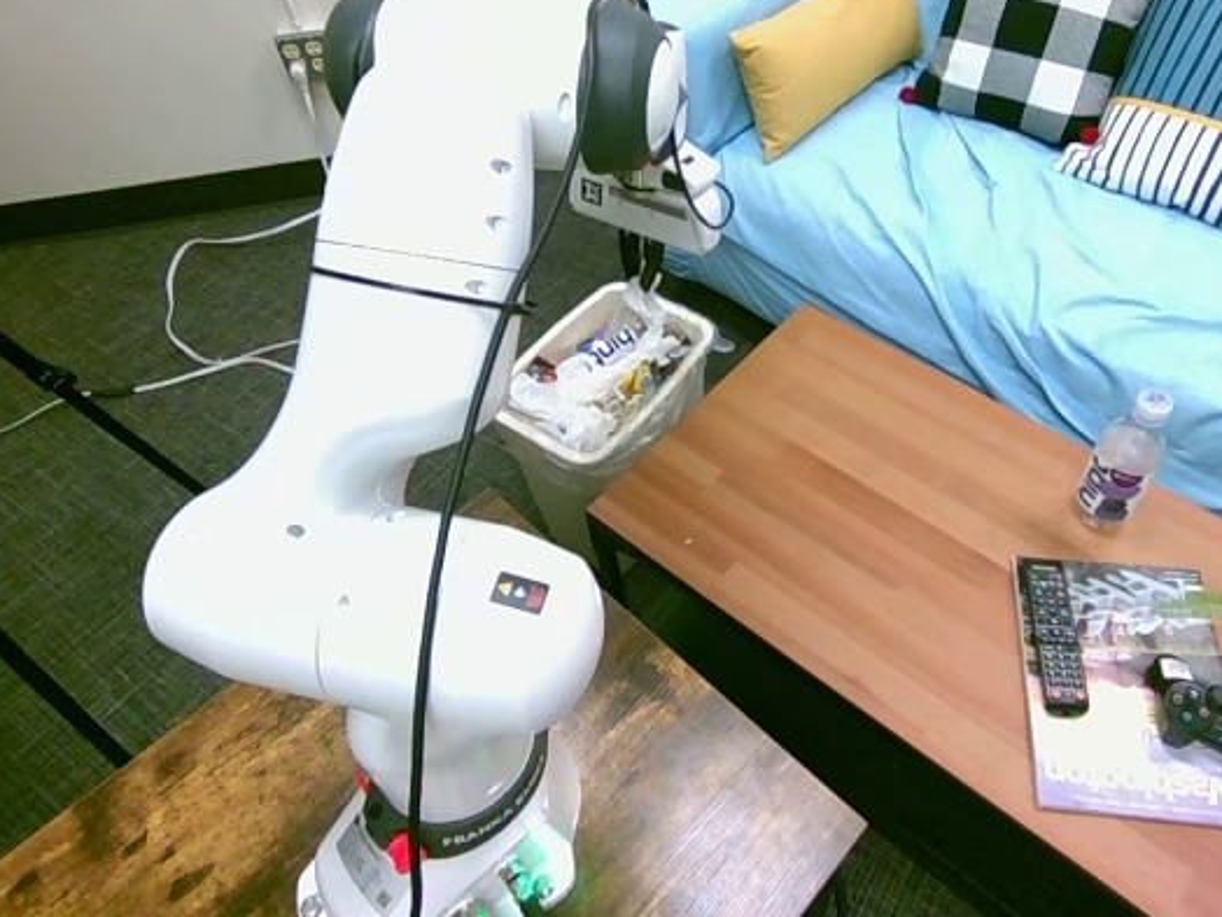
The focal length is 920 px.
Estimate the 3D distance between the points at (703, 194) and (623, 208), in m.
0.112
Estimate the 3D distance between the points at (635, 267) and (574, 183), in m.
0.129
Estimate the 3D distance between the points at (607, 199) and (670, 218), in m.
0.091
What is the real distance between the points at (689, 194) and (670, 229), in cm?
7.0
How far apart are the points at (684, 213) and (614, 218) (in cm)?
10.5
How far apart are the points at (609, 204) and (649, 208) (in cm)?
5.9
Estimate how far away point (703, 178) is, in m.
1.062
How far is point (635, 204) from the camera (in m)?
1.117
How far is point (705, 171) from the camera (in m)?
1.072
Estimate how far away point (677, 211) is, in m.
1.093
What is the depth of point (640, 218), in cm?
112.4
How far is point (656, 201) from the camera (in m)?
1.102
